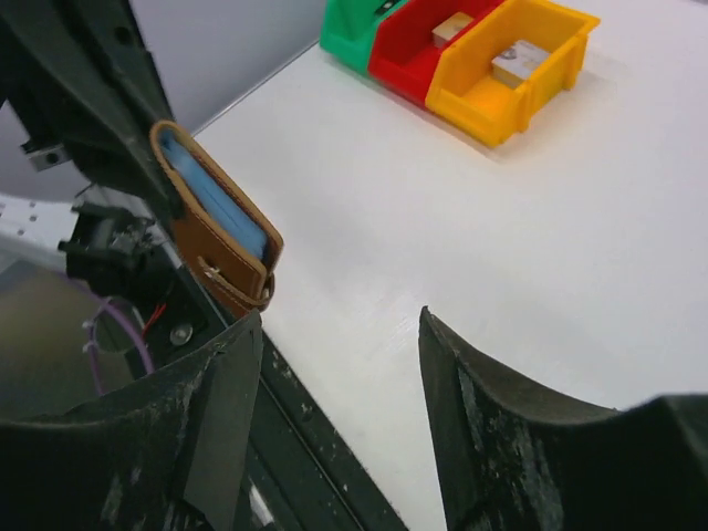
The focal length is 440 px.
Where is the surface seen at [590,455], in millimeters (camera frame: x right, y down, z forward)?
(25, 20, 46)

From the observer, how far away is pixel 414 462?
0.405 meters

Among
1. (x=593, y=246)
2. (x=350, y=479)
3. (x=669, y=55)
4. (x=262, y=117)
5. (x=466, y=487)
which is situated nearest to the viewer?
(x=466, y=487)

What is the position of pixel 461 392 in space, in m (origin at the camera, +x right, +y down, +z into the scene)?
(0.021, 0.025, 0.089)

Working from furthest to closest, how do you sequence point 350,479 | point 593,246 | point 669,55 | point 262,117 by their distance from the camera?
point 262,117
point 669,55
point 593,246
point 350,479

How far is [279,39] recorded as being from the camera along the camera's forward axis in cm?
77.1

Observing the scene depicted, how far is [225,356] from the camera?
0.107 metres

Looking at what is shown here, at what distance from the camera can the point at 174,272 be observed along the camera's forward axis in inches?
22.64

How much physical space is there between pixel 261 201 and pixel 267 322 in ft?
0.607

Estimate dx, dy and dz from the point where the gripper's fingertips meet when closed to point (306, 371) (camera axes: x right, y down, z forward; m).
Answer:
(-0.049, 0.093, 0.326)

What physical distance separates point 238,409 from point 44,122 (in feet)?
0.639

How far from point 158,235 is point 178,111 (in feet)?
0.888

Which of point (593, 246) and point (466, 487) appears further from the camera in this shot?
point (593, 246)

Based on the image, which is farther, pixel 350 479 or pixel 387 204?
pixel 387 204

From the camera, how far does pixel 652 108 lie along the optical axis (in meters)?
0.513

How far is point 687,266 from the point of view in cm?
42.1

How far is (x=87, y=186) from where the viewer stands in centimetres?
73.1

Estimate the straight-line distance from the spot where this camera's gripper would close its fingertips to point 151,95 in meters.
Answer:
0.144

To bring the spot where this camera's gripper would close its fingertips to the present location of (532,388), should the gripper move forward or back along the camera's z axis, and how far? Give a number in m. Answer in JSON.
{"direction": "back", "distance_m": 0.066}

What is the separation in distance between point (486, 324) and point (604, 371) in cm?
11.4

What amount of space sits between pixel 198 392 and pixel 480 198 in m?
0.478

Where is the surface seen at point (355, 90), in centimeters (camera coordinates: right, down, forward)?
(-0.2, -27.4, 66.7)

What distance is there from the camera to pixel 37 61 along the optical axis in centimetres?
18.2

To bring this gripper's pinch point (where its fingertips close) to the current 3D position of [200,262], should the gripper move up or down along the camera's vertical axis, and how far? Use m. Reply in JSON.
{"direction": "up", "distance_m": 0.022}

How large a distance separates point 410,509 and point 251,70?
2.396 ft

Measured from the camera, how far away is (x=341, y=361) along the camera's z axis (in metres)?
0.471

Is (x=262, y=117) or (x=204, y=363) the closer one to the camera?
(x=204, y=363)
